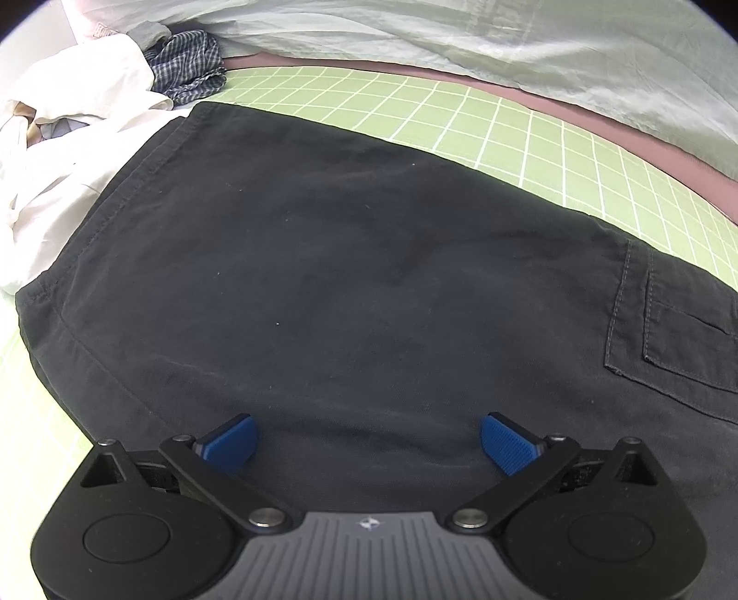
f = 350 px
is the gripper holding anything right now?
No, the jaws are open with nothing gripped between them.
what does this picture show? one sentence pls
A wrist camera view of an open gripper over a dark garment laid flat on a green gridded surface, with other fabrics piled at the upper left.
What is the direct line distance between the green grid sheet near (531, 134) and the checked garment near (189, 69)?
around 48.7 cm
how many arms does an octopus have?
An octopus has eight arms.
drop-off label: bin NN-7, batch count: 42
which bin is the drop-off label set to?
Bin NN-7
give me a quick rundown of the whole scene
A dark garment with a stitched pocket is spread out over a green surface with a white grid. White and dark checked fabrics are bunched at the upper left, and a pale sheet hangs along the back. The open gripper with blue pads is at the bottom edge.
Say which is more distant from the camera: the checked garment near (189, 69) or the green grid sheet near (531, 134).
the checked garment
